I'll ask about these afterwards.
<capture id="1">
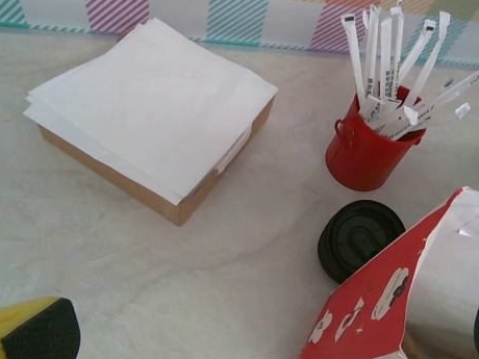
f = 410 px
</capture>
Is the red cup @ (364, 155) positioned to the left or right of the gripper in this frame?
right

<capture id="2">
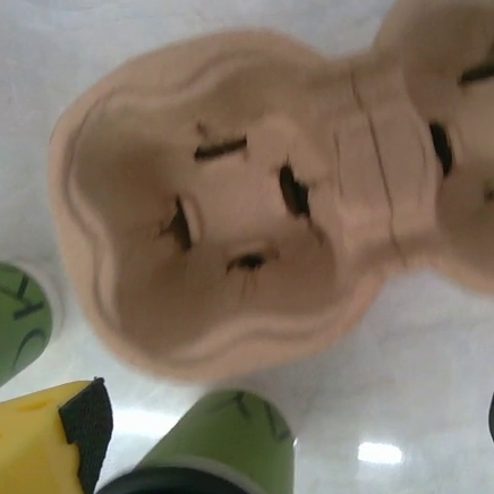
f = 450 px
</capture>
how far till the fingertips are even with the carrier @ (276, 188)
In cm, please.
about 10.0 centimeters

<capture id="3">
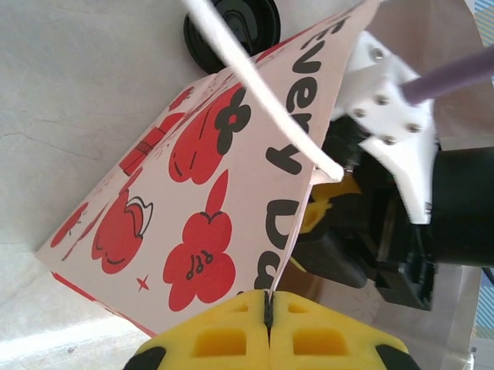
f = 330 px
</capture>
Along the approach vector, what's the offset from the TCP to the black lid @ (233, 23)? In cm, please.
about 30.9 centimeters

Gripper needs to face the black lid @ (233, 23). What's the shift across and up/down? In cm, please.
left by 3.4 centimeters; up by 7.2 centimeters

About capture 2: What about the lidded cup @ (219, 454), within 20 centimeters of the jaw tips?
yes

